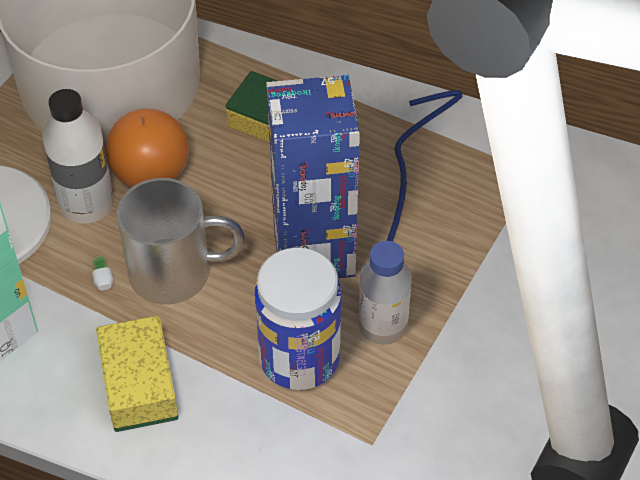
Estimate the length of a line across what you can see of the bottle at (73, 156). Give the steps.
Real size ≈ 5.3 cm
Edge pixels: (48, 161), (104, 150)
Size in the image = √((104 − 48)² + (161 − 150)²) = 57 px
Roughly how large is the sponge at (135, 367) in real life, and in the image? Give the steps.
Real size ≈ 9.7 cm
Edge pixels: (126, 321), (146, 425)
Size in the image = √((146 − 126)² + (425 − 321)²) = 106 px
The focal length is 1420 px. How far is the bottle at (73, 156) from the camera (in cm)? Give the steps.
Depth = focal length × real size ÷ size in the image = 1420 × 5.3 ÷ 57 = 132.0 cm
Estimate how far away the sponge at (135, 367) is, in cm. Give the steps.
Depth = focal length × real size ÷ size in the image = 1420 × 9.7 ÷ 106 = 129.9 cm
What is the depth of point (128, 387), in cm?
124.5
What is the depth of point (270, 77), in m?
1.524
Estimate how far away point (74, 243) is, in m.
1.391
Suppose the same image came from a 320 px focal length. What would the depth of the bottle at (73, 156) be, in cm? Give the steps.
Depth = focal length × real size ÷ size in the image = 320 × 5.3 ÷ 57 = 29.8 cm
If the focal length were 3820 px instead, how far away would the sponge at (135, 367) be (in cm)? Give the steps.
Depth = focal length × real size ÷ size in the image = 3820 × 9.7 ÷ 106 = 349.6 cm
